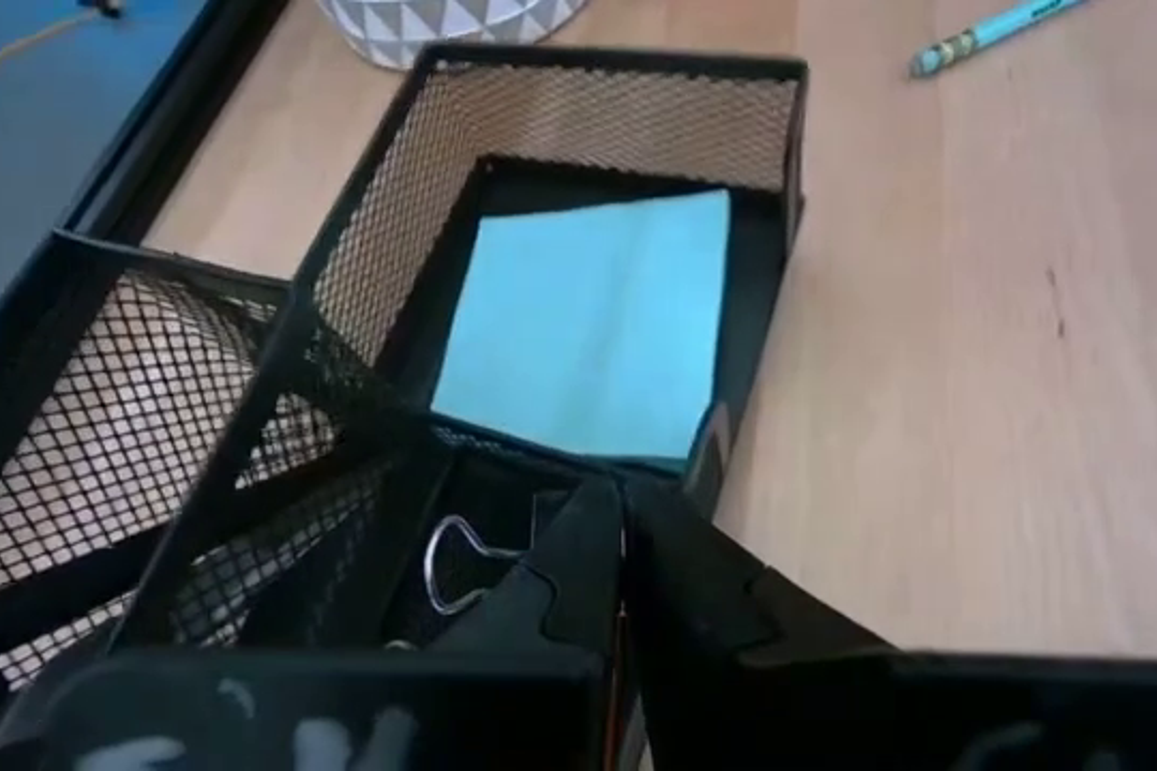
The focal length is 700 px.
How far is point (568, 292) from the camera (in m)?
0.206
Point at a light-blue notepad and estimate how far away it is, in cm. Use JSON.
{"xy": [581, 352], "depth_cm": 19.5}
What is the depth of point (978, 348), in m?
0.192
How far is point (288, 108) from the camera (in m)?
0.316
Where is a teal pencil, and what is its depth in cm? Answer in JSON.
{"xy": [952, 50], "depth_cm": 24.1}
